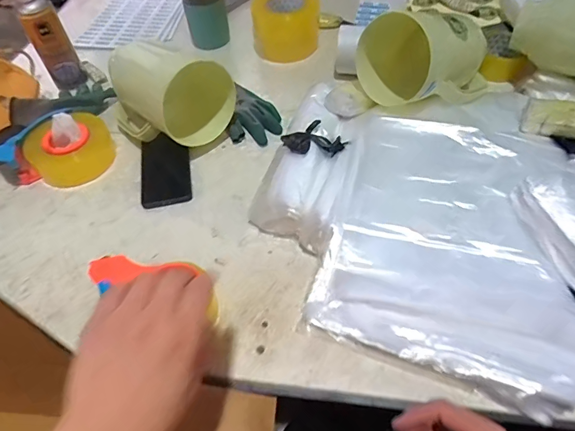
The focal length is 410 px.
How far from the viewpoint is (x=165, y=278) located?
311 mm

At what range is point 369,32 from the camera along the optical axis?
70.2 cm

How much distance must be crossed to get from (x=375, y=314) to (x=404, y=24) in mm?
442

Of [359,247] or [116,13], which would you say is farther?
[116,13]

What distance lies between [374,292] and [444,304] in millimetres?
78

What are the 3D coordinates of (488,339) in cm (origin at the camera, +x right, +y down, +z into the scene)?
(21.9, 13.5, 44.6)

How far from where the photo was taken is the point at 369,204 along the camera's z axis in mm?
534

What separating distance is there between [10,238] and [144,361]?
470 millimetres

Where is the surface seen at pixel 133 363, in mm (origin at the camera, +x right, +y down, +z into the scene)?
(-107, 103, 285)

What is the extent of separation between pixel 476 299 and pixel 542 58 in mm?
511

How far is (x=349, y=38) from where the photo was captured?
77.7 cm

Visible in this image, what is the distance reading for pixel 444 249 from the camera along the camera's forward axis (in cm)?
50.2

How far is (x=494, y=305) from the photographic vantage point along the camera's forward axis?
46.1 centimetres

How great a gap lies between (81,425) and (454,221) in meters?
0.459

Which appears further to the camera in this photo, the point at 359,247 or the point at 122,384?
the point at 359,247

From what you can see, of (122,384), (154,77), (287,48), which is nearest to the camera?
(122,384)

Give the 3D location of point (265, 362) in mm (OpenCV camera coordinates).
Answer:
(-26, 175, 486)

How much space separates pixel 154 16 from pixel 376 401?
39.55 inches

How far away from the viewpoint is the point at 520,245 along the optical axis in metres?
0.504

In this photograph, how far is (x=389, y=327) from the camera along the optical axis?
1.530ft

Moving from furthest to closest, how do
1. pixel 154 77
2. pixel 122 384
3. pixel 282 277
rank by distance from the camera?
pixel 154 77 > pixel 282 277 > pixel 122 384

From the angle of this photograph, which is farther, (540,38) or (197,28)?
(197,28)

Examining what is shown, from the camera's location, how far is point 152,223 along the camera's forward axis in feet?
2.028
